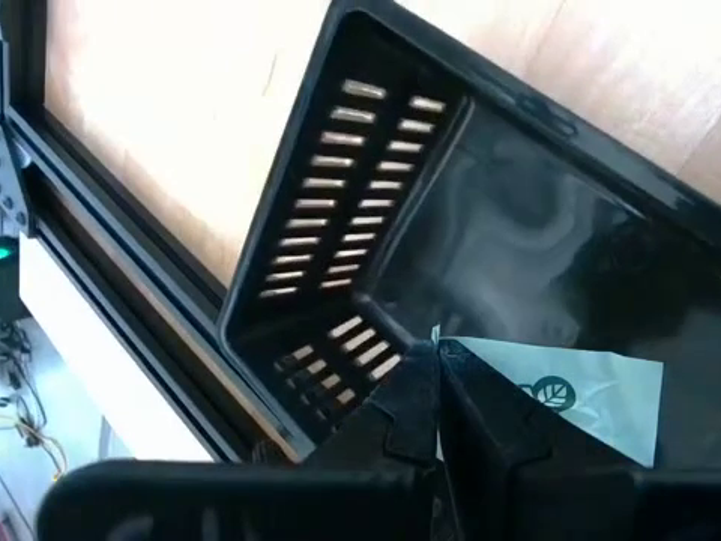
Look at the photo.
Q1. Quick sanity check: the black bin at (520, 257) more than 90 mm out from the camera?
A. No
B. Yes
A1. B

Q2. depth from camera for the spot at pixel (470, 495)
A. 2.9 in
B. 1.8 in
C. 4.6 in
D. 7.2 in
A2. A

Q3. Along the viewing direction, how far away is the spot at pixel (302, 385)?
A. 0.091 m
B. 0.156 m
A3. B

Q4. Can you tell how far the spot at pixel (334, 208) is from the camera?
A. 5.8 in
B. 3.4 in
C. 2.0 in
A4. A

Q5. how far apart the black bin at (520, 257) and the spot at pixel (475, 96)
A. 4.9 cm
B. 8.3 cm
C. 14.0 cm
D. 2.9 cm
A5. A

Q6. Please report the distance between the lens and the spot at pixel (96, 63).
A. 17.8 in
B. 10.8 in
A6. B

